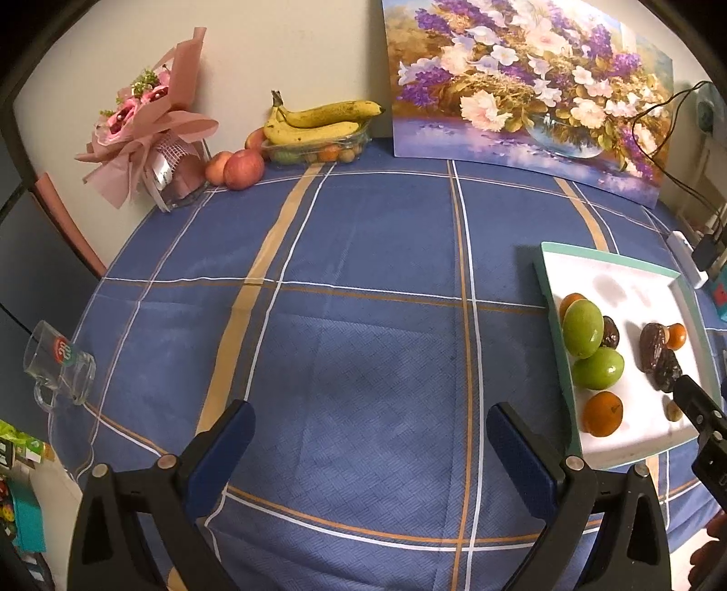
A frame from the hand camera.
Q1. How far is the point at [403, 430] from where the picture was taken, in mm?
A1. Approximately 199 mm.

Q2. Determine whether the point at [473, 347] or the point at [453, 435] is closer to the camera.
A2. That would be the point at [453, 435].

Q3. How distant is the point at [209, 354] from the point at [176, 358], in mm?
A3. approx 47 mm

